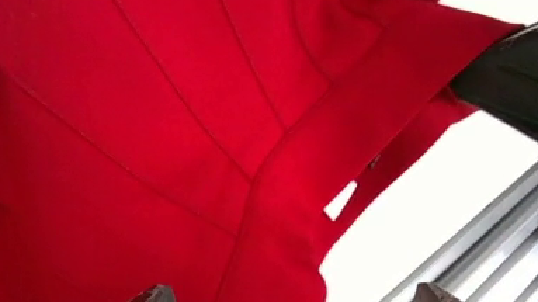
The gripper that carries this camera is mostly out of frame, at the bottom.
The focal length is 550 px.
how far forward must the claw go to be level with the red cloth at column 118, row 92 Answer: 10.7 cm
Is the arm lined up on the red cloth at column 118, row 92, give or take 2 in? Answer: No
